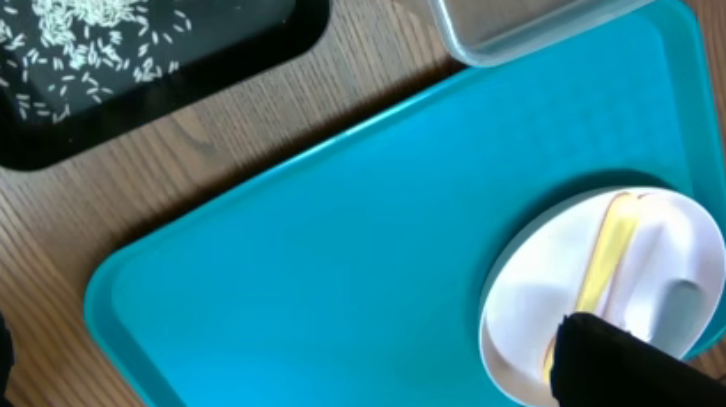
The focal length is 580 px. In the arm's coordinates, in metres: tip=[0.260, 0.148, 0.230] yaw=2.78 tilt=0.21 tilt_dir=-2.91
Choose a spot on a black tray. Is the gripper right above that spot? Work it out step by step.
Black tray: pixel (232, 48)
Going straight down, the gripper lands at: (208, 49)
Offset right in the image ≈ 0.013 m
Offset up in the image ≈ 0.001 m
Image right, in the arm's axes = (cos(yaw), sin(yaw)) = (cos(2.78), sin(2.78)) = (-0.935, 0.354)
Image up, in the arm's axes = (-sin(yaw), cos(yaw)) = (-0.354, -0.935)
Move = offset right × image right + offset up × image up = 0.013 × (-0.935, 0.354) + 0.001 × (-0.354, -0.935) = (-0.013, 0.004) m
Target = tip + move = (0.260, 0.148) + (-0.013, 0.004) = (0.247, 0.152) m
Distance to move = √((-0.013)² + 0.004²) = 0.014 m
Lined up (within 0.02 m)? 0.014 < 0.02, so yes
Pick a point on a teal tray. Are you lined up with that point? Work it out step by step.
Teal tray: pixel (284, 314)
Going straight down, the gripper lands at: (208, 49)
Offset right in the image ≈ 0.043 m
Offset up in the image ≈ -0.179 m
Image right, in the arm's axes = (cos(yaw), sin(yaw)) = (cos(2.78), sin(2.78)) = (-0.935, 0.354)
Image up, in the arm's axes = (-sin(yaw), cos(yaw)) = (-0.354, -0.935)
Move = offset right × image right + offset up × image up = 0.043 × (-0.935, 0.354) + (-0.179) × (-0.354, -0.935) = (0.023, 0.183) m
Target = tip + move = (0.260, 0.148) + (0.023, 0.183) = (0.283, 0.331) m
Distance to move = √(0.023² + 0.183²) = 0.184 m
Lined up (within 0.02 m)? 0.184 ≥ 0.02, so no
